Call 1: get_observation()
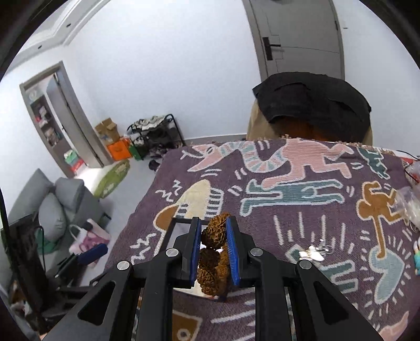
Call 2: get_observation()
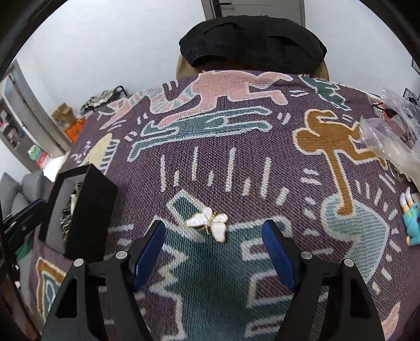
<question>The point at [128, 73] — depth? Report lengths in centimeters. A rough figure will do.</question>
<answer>125</answer>
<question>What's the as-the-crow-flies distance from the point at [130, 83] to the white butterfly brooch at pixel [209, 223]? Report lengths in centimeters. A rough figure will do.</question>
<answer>185</answer>
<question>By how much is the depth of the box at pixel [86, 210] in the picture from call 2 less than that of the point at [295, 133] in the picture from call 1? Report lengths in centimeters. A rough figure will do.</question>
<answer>39</answer>
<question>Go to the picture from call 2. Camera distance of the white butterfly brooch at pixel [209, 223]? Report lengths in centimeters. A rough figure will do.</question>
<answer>15</answer>
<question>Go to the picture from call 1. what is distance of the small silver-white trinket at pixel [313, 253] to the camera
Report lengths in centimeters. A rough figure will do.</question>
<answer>20</answer>
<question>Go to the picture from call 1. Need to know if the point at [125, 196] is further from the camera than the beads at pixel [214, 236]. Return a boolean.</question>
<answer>True</answer>
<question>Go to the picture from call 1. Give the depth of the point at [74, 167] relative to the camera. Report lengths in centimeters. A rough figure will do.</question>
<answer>250</answer>
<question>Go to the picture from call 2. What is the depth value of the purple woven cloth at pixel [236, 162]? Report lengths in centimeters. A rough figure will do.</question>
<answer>19</answer>
